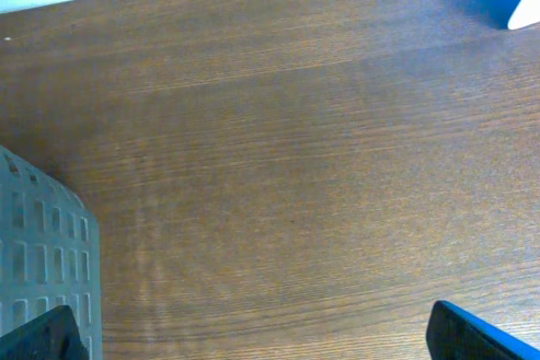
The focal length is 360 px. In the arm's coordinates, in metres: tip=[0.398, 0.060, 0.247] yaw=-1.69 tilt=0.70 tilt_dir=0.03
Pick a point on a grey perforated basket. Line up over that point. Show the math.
Grey perforated basket: pixel (2, 262)
Where the gripper would land: (285, 295)
Error right in the image ≈ -0.165 m
Error up in the image ≈ 0.021 m
Image right, in the arm's axes = (cos(yaw), sin(yaw)) = (cos(-1.69), sin(-1.69)) = (-0.119, -0.993)
Image up, in the arm's axes = (-sin(yaw), cos(yaw)) = (0.993, -0.119)
Move = error right × image right + error up × image up = -0.165 × (-0.119, -0.993) + 0.021 × (0.993, -0.119) = (0.040, 0.161) m
Target = tip + move = (0.398, 0.060) + (0.040, 0.161) = (0.438, 0.221) m
Length of the move = √(0.040² + 0.161²) = 0.166 m
Lined up already (within 0.02 m)? 0.166 ≥ 0.02, so no
